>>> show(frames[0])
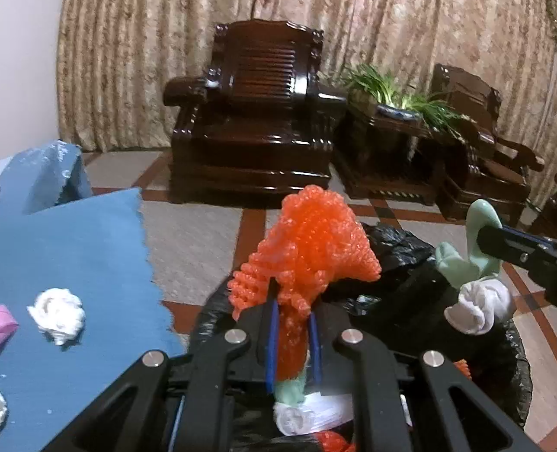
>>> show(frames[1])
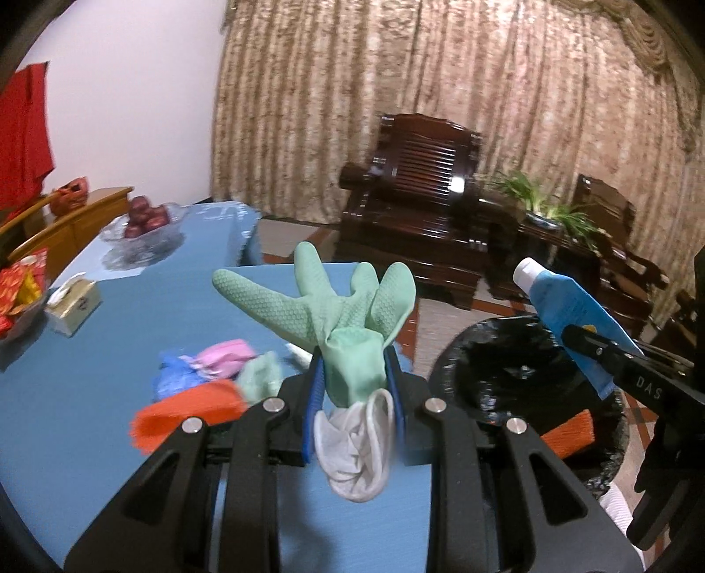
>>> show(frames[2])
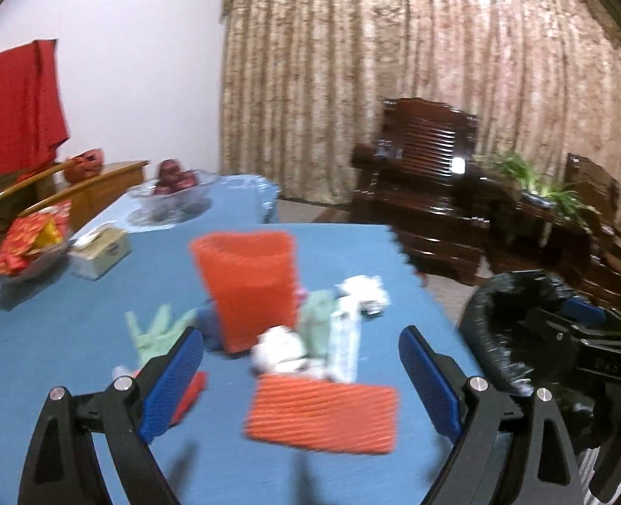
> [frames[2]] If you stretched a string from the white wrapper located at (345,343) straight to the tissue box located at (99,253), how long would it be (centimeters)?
The distance is about 45.2 cm.
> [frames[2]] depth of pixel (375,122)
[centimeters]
About 187.2 cm from the camera.
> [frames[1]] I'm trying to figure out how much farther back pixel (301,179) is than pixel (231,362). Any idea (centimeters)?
My estimate is 181.2 cm.
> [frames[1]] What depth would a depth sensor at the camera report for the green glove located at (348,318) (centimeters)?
13.2 cm.
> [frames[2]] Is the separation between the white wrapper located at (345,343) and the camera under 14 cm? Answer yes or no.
No
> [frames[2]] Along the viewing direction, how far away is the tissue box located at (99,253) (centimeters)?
Roughly 37.7 cm.
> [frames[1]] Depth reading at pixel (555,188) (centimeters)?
158.1 cm or so.
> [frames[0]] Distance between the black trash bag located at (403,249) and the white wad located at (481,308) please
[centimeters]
Just about 21.0 cm.
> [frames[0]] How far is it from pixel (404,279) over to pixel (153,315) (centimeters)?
Just about 28.9 cm.
